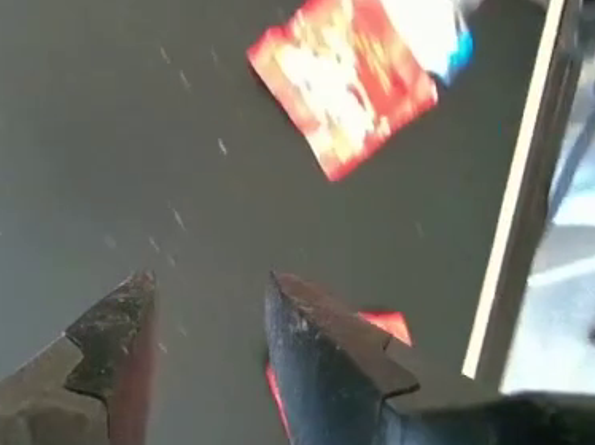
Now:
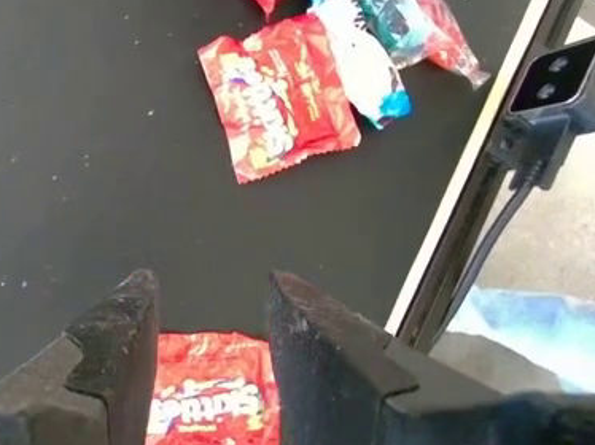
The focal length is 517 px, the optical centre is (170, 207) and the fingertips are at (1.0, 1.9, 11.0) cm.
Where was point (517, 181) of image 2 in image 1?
out of view
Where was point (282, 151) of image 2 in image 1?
[364, 134]
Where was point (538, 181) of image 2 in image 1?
out of view
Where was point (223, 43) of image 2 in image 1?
[272, 37]
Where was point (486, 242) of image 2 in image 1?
[567, 168]
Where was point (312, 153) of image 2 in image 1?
[394, 125]
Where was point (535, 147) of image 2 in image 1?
out of view
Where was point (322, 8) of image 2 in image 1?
out of view
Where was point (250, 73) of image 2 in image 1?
[310, 63]
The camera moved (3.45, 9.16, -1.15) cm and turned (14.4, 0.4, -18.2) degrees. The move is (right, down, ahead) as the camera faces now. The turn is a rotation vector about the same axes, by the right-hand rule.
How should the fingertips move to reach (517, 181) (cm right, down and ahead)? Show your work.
Match in image 1: out of view, so can't triangulate
Depth ≈ 28.8 cm
Right of the camera ≈ 19.6 cm
Down from the camera ≈ -1.5 cm
Offset = (right, down, depth) - fingertips = (19.6, -1.5, 28.8) - (1.0, 1.9, 11.0) = (18.6, -3.4, 17.8) cm
Between the fingers? no
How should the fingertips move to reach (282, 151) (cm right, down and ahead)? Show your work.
Match in image 1: (364, 134)
Lens distortion: small
Corrected for the turn = (364, 134) rotated by (-14.4, -0.4, 18.2) degrees = (355, 327)
Disparity in y = 327 - 151 = 176 px
Pixels from centre = 327 - 207 = 120 px
Depth = (focal length * move down - pixels from centre * move ahead) / disparity = (517 * 9.16 - 120 * (-1.15)) / 176 = (4735.72 - (-138)) / 176 = 4873.72 / 176 = 27.7 cm
Right of the camera = (x - centre x) * depth / focal length = (282 - 170) * 27.7 / 517 = 6.0 cm
Down from the camera = (y - centre y) * depth / focal length = (151 - 207) * 27.7 / 517 = -3.0 cm
Offset = (right, down, depth) - fingertips = (6.0, -3.0, 27.7) - (1.0, 1.9, 11.0) = (5.0, -4.9, 16.7) cm
Between the fingers? no
